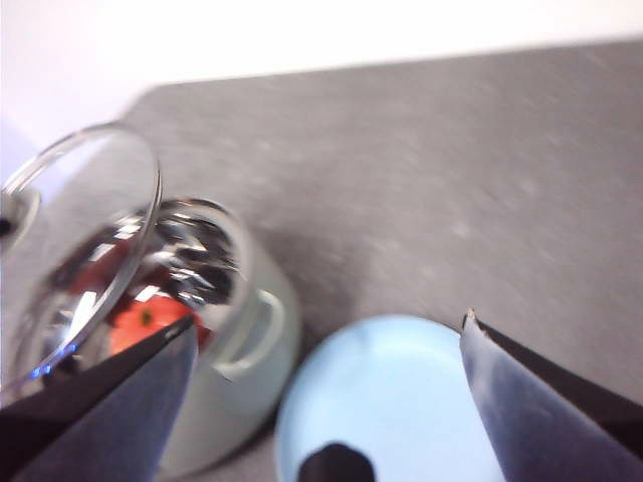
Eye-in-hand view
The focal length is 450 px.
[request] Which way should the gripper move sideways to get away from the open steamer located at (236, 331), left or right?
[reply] Right
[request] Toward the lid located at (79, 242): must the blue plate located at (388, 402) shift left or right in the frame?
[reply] Left
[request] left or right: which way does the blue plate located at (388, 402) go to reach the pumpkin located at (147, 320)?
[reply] Left
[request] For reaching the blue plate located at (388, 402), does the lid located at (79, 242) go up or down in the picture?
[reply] Down
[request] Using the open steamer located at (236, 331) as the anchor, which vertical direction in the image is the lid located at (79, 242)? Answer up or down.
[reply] Up
